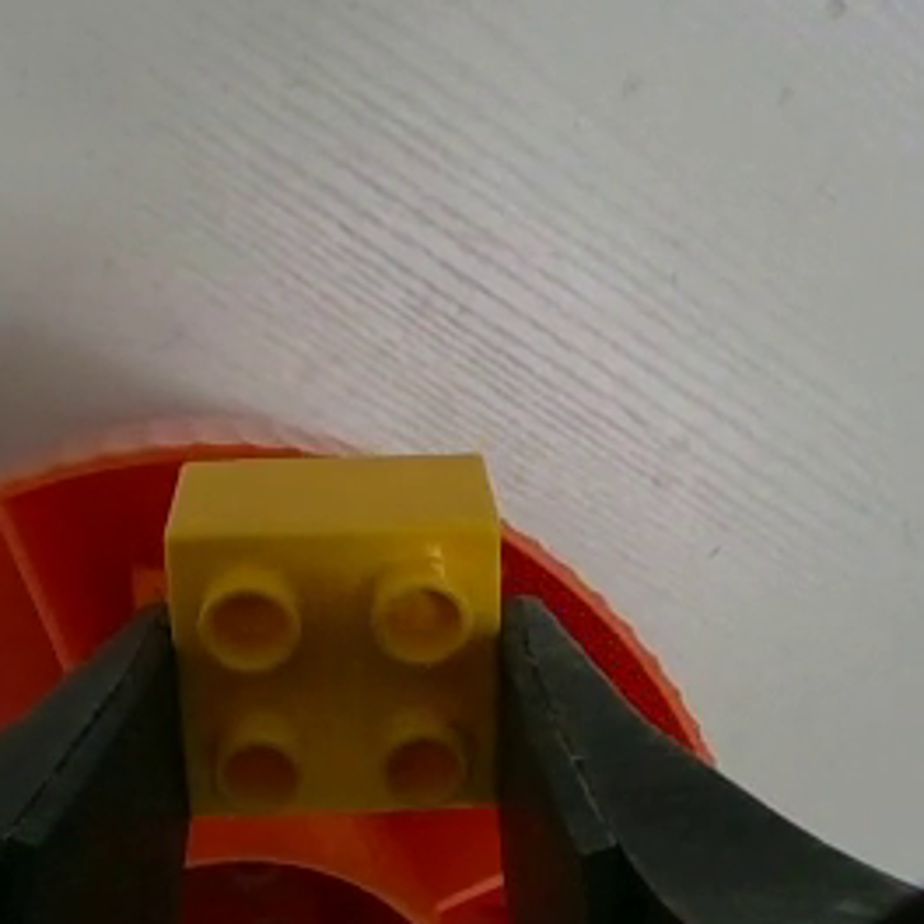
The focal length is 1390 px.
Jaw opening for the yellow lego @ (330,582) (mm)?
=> 30
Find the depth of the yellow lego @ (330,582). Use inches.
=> 5.1
